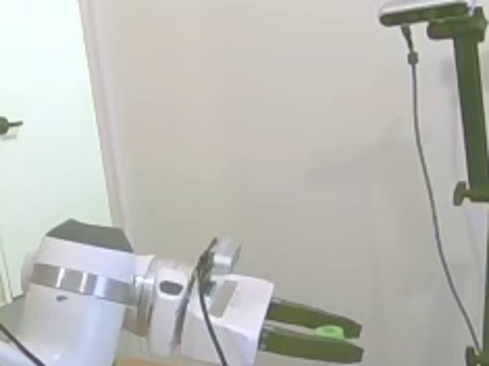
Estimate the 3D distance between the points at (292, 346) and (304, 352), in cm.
1.4
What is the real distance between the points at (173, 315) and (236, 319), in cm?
6.1
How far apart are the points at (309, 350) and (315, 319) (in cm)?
7.4
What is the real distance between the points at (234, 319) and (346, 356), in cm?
11.7
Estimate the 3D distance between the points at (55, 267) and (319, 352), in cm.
26.8
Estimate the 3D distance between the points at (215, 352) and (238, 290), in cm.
13.6
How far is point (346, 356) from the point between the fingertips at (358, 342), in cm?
4.0
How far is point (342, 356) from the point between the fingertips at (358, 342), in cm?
4.2
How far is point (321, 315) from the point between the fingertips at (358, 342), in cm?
5.3
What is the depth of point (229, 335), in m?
0.754
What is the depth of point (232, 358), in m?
0.757
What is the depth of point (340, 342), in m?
0.795
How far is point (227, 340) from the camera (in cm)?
75.5
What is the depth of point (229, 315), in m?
0.794
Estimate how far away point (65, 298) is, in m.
0.742
